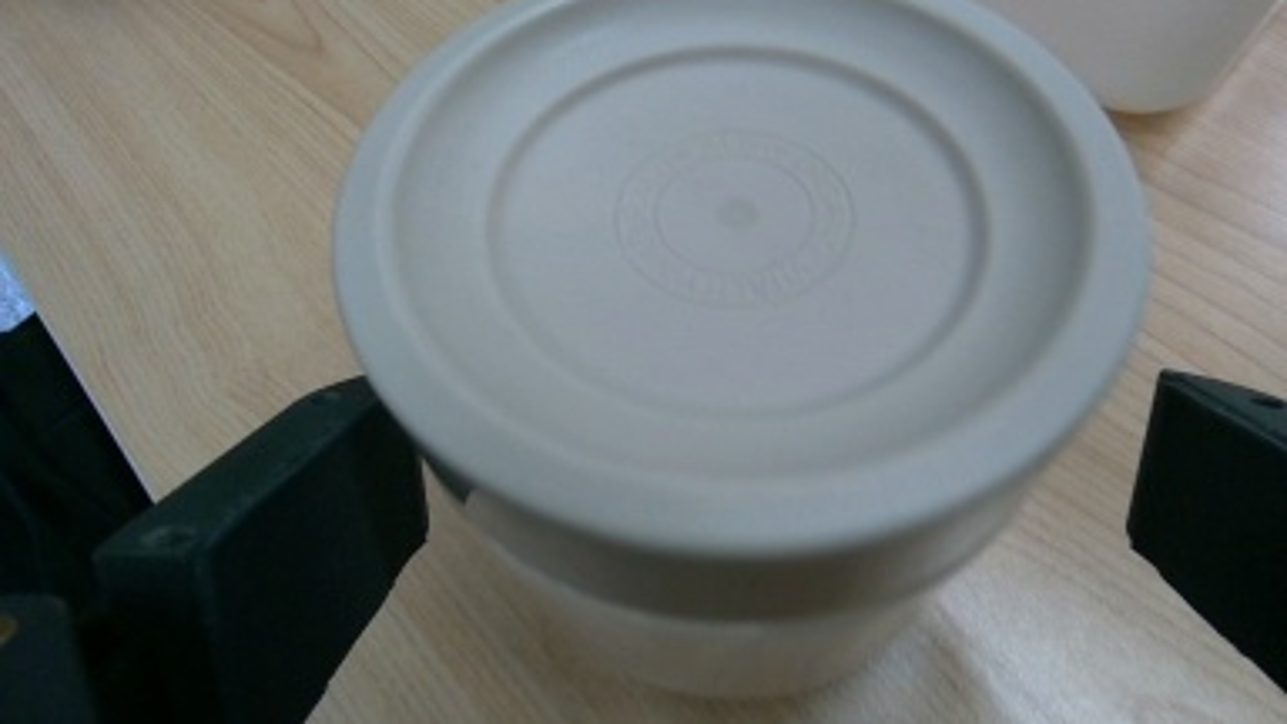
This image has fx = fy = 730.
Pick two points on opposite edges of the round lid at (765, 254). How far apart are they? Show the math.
Actual size ≈ 7.5 cm
Edges: (336, 254), (1147, 254)
Size in the image = 1147 - 336 = 811 px
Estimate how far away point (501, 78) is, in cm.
8.6
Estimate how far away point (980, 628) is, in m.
0.13
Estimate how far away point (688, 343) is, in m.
0.07
